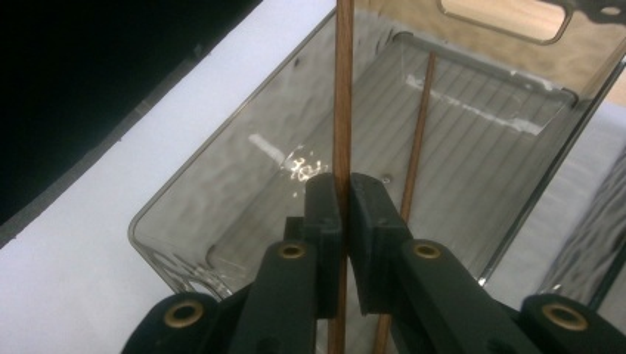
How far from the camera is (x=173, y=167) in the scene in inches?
11.11

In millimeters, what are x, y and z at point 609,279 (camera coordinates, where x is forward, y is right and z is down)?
(116, 108, 37)

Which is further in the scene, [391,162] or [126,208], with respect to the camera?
[126,208]

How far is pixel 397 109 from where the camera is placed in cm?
25.1

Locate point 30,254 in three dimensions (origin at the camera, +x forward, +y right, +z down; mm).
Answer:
(277, -245, 67)

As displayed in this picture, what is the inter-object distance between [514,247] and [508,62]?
139 millimetres

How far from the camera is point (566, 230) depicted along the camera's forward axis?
0.624ft

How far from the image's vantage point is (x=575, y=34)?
7.71 inches

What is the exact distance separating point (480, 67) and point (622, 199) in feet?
0.447

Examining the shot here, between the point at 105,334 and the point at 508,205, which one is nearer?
the point at 508,205

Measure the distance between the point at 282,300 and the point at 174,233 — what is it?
0.167 metres

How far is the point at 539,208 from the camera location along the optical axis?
0.198 metres

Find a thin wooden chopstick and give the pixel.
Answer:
(343, 89)

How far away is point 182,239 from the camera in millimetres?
209

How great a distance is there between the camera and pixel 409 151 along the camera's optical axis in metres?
0.234

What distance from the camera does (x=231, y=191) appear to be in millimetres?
226

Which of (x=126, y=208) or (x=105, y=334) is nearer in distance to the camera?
(x=105, y=334)

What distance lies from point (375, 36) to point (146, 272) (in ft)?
0.866
